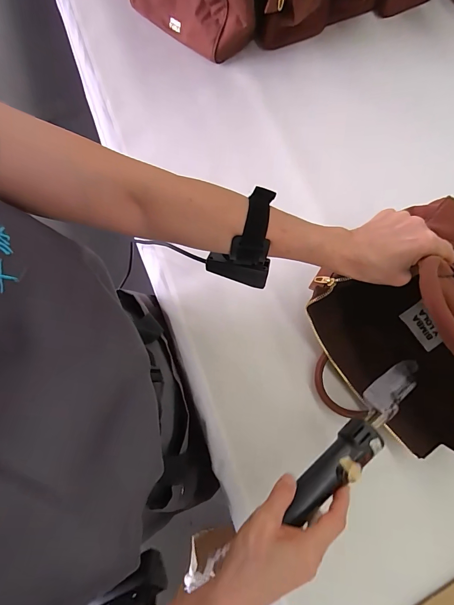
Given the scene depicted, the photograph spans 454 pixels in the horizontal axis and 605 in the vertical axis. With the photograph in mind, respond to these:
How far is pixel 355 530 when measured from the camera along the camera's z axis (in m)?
0.417

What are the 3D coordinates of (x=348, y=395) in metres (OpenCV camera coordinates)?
(0.159, 0.121, 0.432)

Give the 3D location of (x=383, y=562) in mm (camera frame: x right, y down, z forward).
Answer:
(186, 310, 395)

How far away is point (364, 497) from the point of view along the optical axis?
435 millimetres

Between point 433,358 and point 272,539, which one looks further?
point 433,358

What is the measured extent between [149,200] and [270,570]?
0.314 meters

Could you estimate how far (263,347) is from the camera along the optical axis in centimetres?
46.4

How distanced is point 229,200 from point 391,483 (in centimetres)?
41.9

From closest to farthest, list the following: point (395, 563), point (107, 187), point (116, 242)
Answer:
point (107, 187) → point (395, 563) → point (116, 242)

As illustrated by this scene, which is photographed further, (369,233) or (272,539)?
(369,233)

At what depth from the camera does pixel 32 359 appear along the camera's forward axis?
0.191 m

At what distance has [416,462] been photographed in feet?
1.451

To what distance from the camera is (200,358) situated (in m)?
0.474

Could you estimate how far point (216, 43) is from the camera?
0.603m

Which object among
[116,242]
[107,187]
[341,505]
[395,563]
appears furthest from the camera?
[116,242]

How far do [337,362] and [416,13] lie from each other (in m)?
0.733

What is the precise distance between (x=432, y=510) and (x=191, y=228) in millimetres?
457

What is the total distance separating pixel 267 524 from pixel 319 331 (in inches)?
9.35

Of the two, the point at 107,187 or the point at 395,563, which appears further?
the point at 395,563

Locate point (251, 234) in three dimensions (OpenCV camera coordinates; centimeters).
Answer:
(2.3, -6.3, 30.9)

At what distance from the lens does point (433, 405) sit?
38.4cm

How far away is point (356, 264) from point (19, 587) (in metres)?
0.330

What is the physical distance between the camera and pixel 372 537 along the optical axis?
1.347ft
